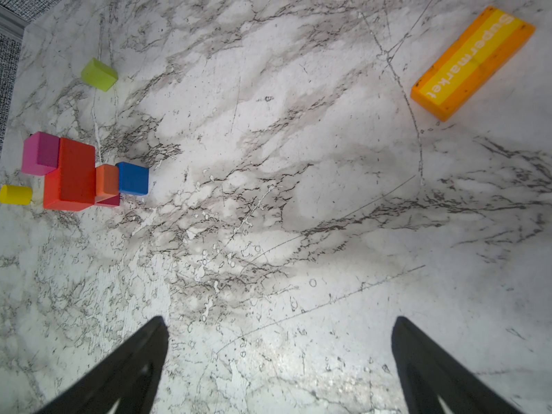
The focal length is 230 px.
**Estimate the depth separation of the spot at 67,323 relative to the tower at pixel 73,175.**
Something like 93 mm.

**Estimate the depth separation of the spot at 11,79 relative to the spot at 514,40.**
Something like 438 mm.

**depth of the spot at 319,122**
I'd estimate 185 mm.

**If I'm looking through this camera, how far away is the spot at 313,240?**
About 178 mm from the camera.

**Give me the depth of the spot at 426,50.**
155 mm or so.

